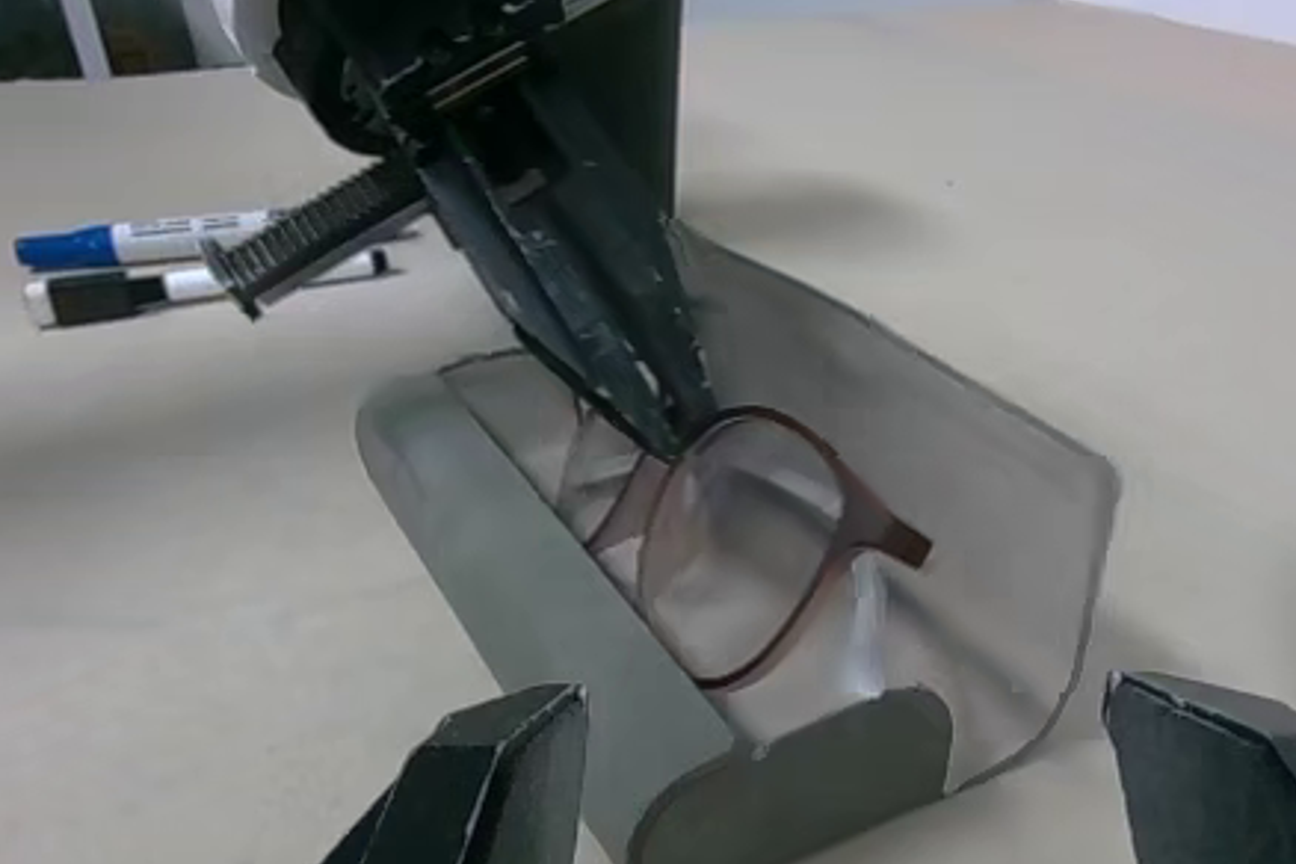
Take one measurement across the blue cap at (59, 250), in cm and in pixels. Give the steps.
Physical size ≈ 2.8 cm
Edges: (16, 255), (113, 244)
Size in pixels = sqrt((113 - 16)^2 + (255 - 244)^2) = 98 px
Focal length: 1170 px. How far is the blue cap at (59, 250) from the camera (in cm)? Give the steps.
Distance = focal length * physical size / size in pixels = 1170 * 2.8 / 98 = 33.4 cm
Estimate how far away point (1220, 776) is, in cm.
8.2
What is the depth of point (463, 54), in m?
0.185
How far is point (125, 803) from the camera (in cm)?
19.7
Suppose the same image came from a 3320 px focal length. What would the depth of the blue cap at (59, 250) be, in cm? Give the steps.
Distance = focal length * physical size / size in pixels = 3320 * 2.8 / 98 = 94.9 cm
